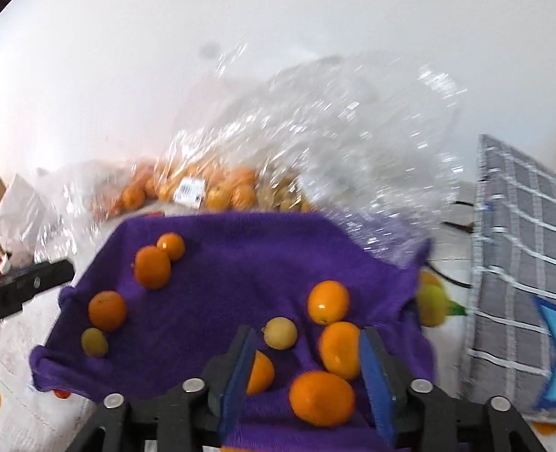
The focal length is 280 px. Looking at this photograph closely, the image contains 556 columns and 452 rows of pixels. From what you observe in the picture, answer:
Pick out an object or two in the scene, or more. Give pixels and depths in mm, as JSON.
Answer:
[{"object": "small yellow-green fruit", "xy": [279, 333], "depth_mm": 188}]

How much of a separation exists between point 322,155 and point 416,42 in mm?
222

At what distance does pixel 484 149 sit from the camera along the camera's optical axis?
0.868 feet

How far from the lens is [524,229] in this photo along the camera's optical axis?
7.86 inches

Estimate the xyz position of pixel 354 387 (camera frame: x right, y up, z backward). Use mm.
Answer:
(51, -109, -158)

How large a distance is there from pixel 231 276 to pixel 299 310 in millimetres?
80

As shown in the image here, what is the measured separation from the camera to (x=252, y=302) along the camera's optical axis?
0.234 meters

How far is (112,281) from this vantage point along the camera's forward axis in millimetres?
276

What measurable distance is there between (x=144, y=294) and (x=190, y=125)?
10.53 inches

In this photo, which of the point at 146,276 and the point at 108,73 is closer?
the point at 146,276

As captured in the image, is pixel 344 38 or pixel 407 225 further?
pixel 344 38

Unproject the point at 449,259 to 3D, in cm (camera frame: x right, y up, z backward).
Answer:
(18.0, -3.1, -24.8)

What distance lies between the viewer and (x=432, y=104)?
17.7 centimetres

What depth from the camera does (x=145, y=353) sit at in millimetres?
204

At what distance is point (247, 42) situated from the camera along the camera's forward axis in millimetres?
328

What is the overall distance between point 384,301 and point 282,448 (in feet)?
0.415

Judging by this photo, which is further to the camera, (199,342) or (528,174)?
(528,174)

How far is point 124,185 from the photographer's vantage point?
39.6 cm
